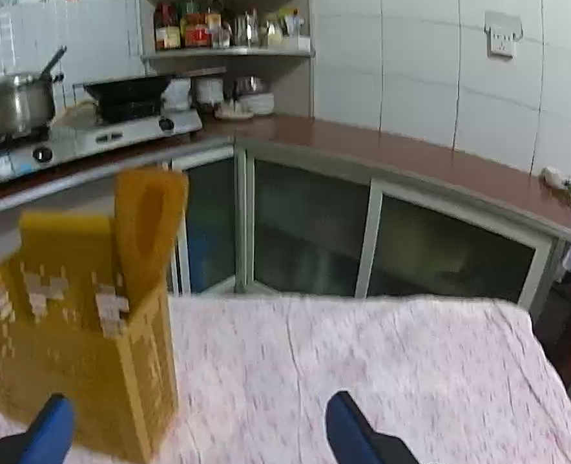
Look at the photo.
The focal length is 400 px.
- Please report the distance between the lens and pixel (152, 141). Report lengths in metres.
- 1.188 m.
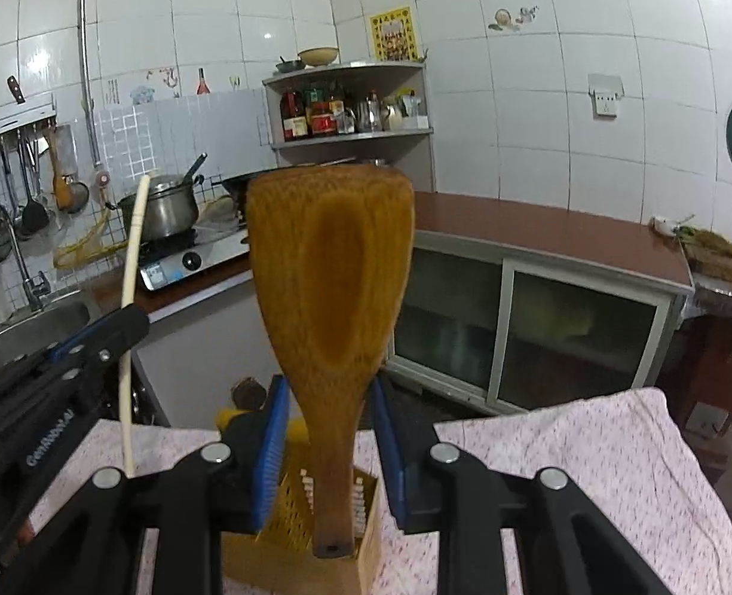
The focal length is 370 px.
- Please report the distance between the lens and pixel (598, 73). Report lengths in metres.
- 1.000 m.
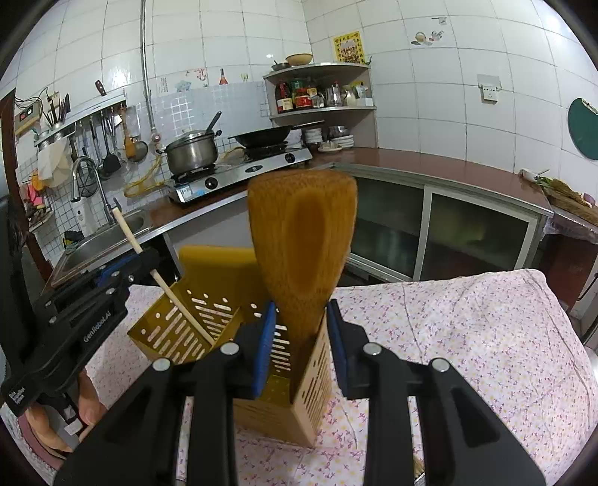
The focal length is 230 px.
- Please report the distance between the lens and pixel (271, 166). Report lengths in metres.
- 1.020 m.
